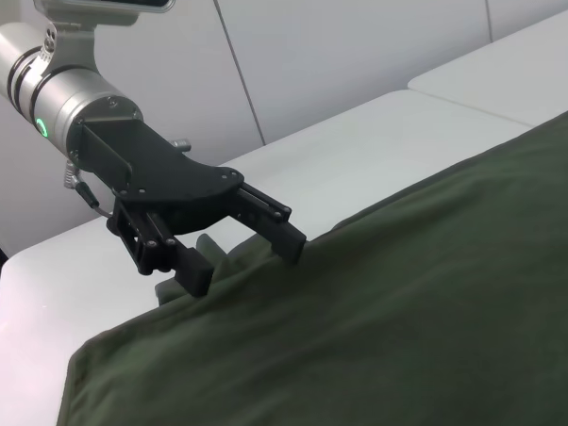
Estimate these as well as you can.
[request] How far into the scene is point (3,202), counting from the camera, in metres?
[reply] 0.743 metres
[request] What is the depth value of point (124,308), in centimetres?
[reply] 53.4 centimetres
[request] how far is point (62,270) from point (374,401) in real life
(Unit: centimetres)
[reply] 42.2 centimetres
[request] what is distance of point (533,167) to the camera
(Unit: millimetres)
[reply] 533 millimetres
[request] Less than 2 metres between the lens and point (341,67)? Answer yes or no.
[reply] yes
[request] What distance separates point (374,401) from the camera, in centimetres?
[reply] 35.6 centimetres
